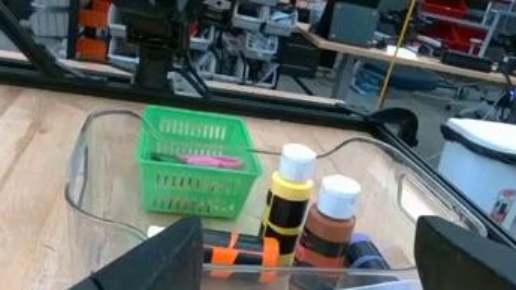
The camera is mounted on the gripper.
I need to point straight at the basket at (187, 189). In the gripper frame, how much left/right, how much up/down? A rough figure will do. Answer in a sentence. It's 3 inches to the left and 5 inches down in the gripper's frame.
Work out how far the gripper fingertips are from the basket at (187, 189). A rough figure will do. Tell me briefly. Looks like 13 inches.
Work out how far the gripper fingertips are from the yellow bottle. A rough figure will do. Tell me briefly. Looks like 10 inches.
